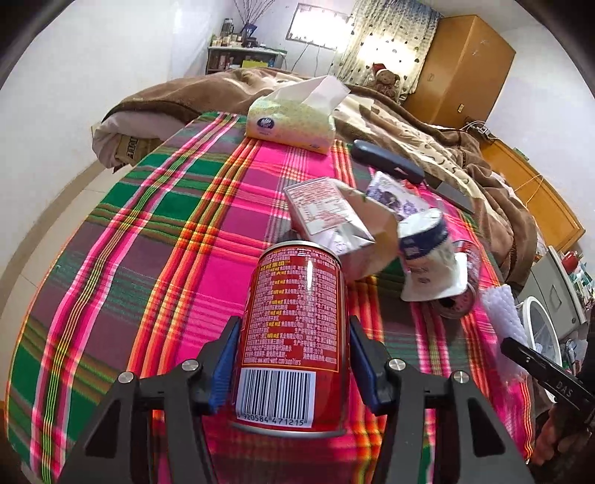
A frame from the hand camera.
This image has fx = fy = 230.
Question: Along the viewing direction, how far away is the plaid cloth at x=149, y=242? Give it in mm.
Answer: 156 millimetres

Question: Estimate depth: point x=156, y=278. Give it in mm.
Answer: 141 millimetres

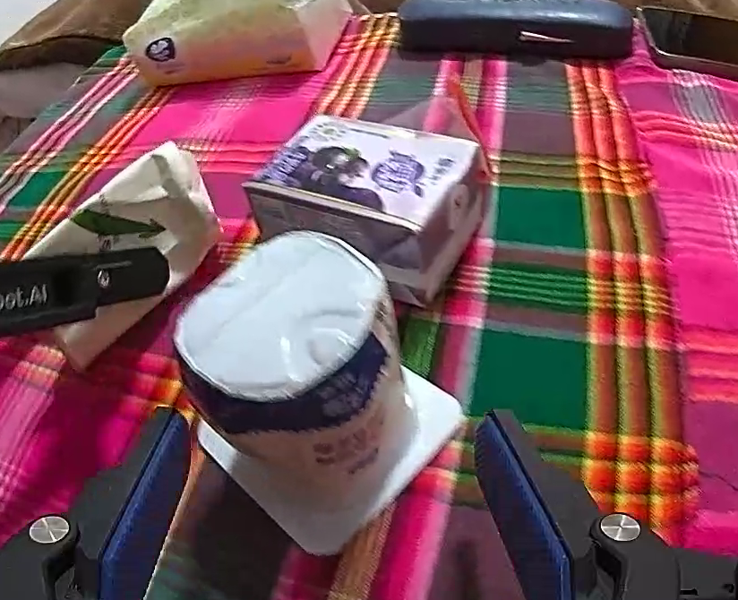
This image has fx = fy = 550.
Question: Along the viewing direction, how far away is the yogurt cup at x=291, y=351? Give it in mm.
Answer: 111 millimetres

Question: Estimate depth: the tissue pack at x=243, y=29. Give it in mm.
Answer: 300 millimetres

